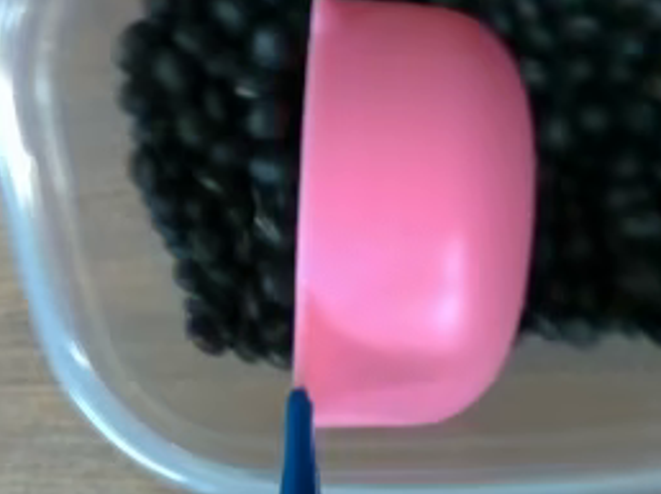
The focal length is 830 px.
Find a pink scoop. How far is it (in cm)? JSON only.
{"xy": [421, 167], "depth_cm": 14.6}
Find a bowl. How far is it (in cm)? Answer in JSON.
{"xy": [626, 418], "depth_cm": 22.2}
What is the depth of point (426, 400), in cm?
15.6
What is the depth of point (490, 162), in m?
0.147
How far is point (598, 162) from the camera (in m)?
0.170
